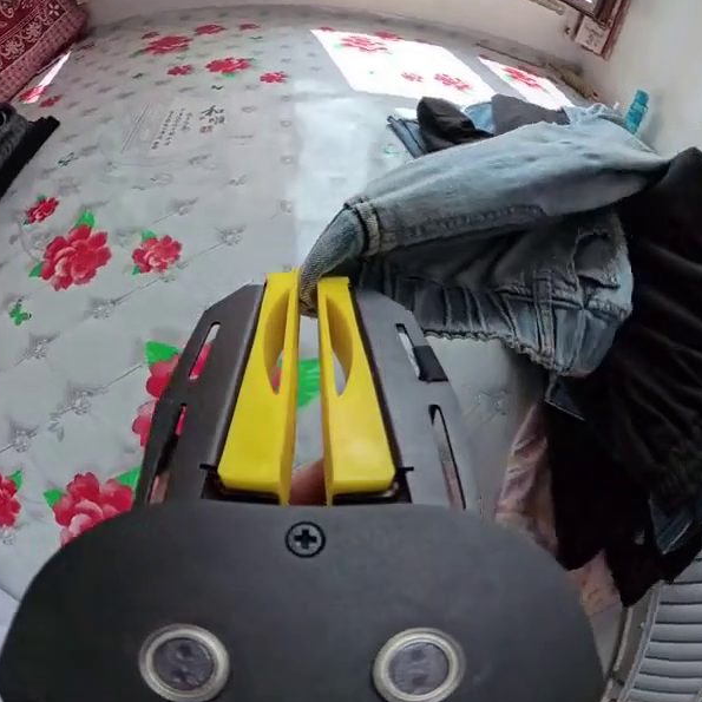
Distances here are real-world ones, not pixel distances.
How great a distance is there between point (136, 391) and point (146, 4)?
1.62 metres

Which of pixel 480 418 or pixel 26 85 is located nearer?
pixel 480 418

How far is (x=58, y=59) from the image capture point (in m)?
0.60

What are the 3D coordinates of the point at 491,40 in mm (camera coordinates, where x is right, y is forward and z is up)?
(789, 1093, 1447)

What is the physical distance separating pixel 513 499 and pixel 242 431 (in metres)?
0.42

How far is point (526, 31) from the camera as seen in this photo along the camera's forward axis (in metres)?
1.04

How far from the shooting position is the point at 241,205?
486 mm

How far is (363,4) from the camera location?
911 mm

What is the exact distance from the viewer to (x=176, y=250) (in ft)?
1.42

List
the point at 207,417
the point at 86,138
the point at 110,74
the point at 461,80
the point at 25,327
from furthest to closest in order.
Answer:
the point at 461,80 > the point at 110,74 > the point at 86,138 > the point at 25,327 > the point at 207,417

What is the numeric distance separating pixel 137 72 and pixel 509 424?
49.65 inches

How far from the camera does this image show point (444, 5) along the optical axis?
92.7 cm

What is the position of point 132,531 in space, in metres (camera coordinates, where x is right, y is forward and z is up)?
(-0.035, 0.045, -0.033)

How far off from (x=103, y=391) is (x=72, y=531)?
0.18 metres

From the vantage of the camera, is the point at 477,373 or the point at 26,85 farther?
the point at 26,85

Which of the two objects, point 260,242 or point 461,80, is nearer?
point 260,242

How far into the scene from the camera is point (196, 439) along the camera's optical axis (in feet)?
0.22

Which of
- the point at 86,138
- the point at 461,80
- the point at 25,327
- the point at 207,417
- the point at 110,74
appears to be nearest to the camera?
the point at 207,417

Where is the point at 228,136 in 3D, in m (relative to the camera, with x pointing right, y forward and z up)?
(-0.245, 0.549, 0.438)

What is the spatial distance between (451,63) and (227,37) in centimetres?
84.7

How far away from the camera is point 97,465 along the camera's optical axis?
0.31 metres

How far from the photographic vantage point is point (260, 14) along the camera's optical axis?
2.798 ft

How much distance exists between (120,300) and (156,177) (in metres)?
0.27
